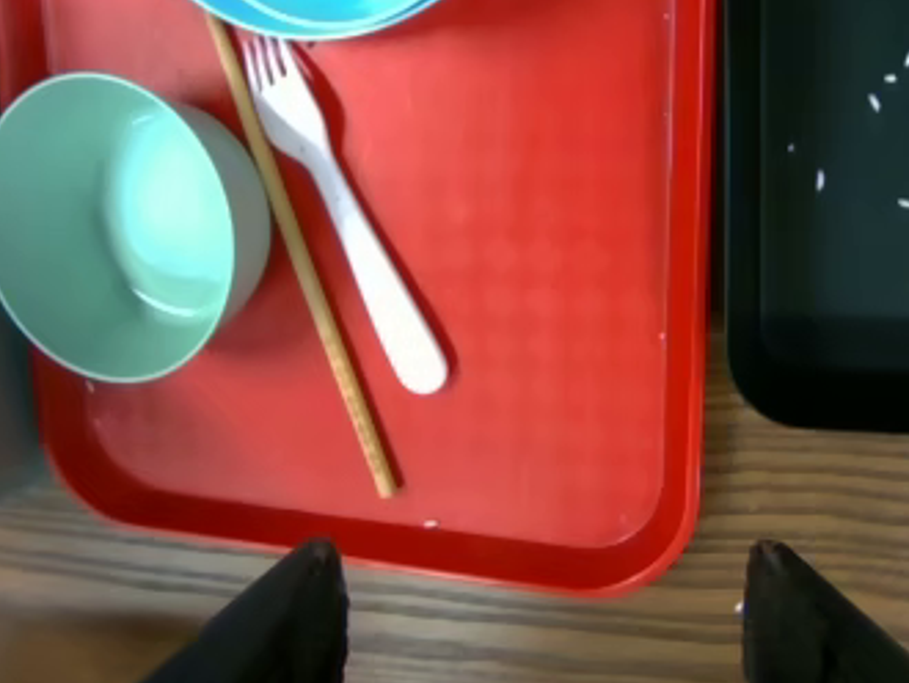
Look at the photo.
The estimated width of the light green bowl is 114 mm.
The distance between the lens and the light green bowl is 381 mm.
